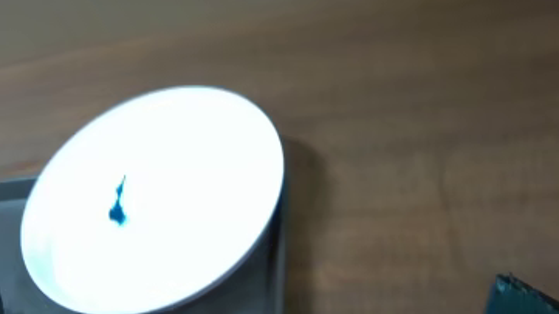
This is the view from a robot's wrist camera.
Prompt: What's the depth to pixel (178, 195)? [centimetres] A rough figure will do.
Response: It's roughly 35 cm from the lens.

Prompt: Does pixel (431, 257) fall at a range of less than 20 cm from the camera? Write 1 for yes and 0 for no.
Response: 0

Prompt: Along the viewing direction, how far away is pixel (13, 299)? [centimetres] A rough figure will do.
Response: 32 cm.

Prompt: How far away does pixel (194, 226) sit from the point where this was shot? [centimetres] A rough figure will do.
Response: 33 cm.

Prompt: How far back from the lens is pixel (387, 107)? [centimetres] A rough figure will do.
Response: Approximately 40 cm.

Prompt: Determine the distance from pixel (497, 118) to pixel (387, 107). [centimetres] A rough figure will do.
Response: Roughly 8 cm in a straight line.

